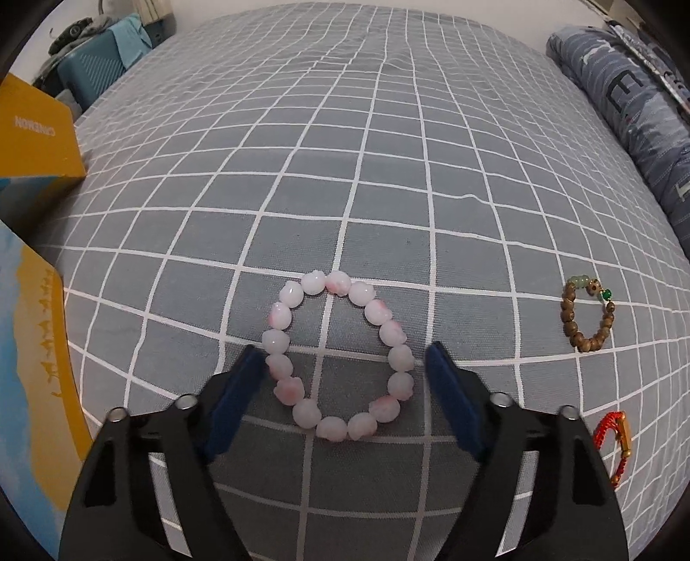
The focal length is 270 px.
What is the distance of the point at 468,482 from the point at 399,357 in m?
0.069

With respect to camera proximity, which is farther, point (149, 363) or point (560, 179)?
point (560, 179)

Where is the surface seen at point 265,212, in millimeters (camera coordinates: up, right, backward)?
(42, -46, -148)

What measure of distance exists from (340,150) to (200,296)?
5.46 inches

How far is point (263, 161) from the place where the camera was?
172 millimetres

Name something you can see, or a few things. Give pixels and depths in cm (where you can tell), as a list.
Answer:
- bed (388, 151): 18.1 cm
- pink bead bracelet (339, 360)

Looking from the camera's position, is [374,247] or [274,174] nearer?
[374,247]

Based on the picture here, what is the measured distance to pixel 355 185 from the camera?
0.161 m

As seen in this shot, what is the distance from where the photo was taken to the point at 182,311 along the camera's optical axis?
0.384 ft

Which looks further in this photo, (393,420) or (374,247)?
(374,247)

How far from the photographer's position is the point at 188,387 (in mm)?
101

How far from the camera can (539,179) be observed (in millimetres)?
182

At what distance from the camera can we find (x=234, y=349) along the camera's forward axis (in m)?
0.110

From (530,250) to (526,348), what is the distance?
0.223ft

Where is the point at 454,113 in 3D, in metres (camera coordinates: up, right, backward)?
(0.187, 0.122, -0.228)

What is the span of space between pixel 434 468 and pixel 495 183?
194 mm

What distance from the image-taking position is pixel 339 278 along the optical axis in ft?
0.404

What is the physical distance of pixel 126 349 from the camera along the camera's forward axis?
4.15 inches
